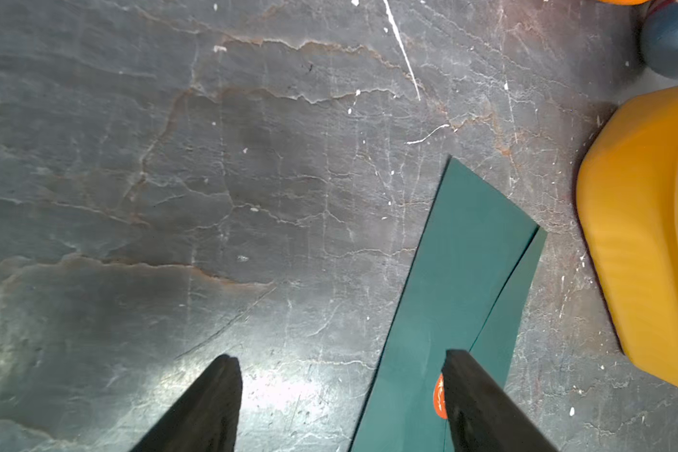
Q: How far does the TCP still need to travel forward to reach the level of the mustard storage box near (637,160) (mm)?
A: 133
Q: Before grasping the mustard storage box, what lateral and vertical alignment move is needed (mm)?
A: right by 192 and up by 10
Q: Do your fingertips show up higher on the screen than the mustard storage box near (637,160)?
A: no
